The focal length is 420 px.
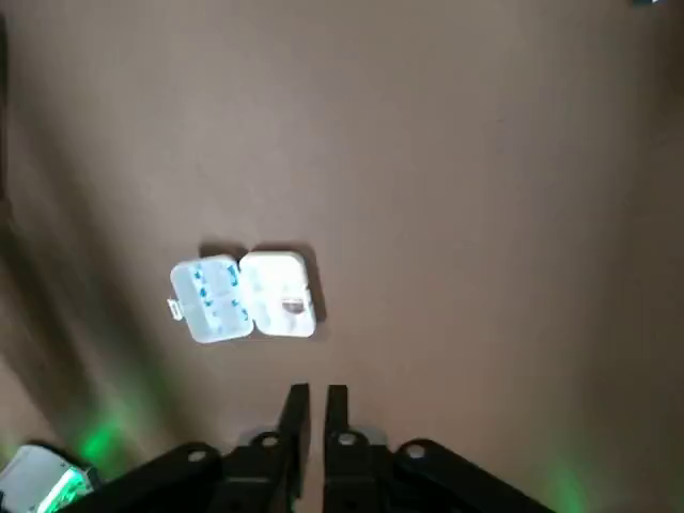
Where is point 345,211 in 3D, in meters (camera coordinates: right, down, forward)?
(0.002, -0.049, 0.427)

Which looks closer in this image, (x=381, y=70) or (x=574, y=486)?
(x=381, y=70)

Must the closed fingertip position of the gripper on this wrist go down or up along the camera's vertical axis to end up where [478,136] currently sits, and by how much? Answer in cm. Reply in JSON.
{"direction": "up", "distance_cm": 16.2}

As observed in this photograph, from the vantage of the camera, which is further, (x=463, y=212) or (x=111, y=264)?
(x=111, y=264)

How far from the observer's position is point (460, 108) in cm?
35.6

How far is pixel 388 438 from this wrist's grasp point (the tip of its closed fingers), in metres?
0.480

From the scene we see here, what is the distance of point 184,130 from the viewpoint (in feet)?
1.394

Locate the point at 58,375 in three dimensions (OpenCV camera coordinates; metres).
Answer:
(-0.485, 0.200, 0.698)

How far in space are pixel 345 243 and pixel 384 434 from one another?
30.4 centimetres

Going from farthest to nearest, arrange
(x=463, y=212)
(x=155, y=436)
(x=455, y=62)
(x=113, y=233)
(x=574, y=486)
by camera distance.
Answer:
(x=155, y=436)
(x=574, y=486)
(x=113, y=233)
(x=463, y=212)
(x=455, y=62)

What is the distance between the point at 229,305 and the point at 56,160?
0.262 meters

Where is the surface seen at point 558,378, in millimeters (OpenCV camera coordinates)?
(246, 138, 470)

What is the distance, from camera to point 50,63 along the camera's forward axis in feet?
1.384

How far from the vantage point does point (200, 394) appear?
0.634 meters

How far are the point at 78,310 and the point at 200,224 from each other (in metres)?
0.280

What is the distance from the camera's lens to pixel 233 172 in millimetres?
435

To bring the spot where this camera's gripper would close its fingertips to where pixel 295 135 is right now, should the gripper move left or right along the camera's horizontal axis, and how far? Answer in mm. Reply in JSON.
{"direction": "left", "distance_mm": 38}

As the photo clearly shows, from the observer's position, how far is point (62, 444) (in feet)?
2.655

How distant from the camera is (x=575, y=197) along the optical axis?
369 millimetres

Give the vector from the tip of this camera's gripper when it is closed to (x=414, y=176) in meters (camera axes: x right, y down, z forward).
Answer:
(0.076, -0.132, 0.238)

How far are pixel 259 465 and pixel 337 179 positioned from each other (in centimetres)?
34.0

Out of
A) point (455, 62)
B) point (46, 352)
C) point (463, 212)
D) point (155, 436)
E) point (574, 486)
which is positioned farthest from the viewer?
point (155, 436)

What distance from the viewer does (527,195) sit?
37.8cm

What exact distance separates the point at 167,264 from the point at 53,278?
0.649ft

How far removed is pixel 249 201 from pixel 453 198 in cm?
21.3

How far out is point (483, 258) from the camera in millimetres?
418
